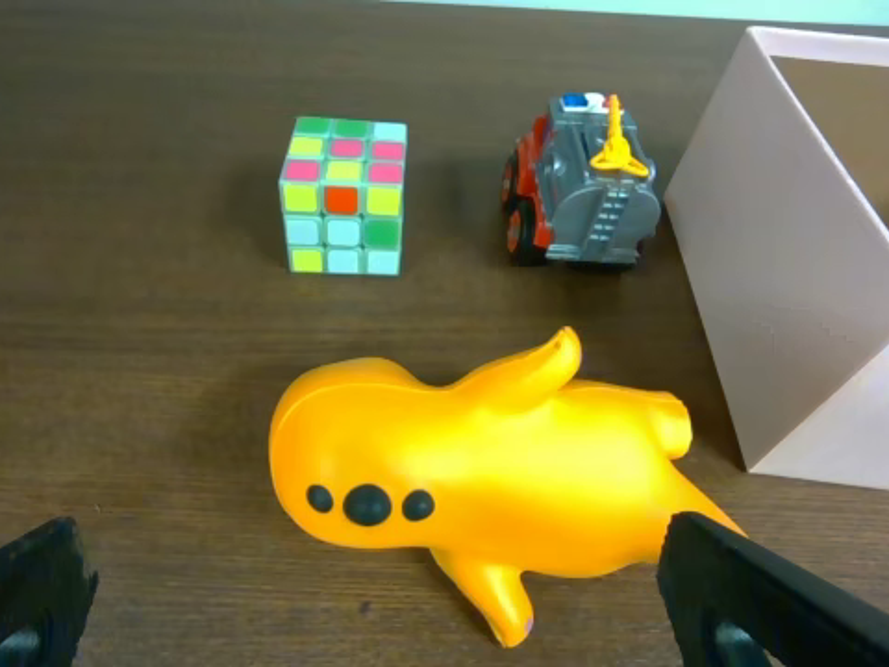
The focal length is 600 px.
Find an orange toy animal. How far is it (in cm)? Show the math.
Pixel: (504, 469)
Edge pixels: (341, 544), (642, 391)
Apparent span = √((642 - 341)² + (544 - 391)²) = 338 px
True span ≈ 10.5 cm
Depth = focal length · true span / apparent span = 600 · 10.5 / 338 = 18.6 cm
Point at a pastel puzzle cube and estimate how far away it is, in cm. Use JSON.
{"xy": [339, 184], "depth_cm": 26.2}
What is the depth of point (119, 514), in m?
0.23
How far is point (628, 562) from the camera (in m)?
0.18
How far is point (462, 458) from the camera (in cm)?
17.6
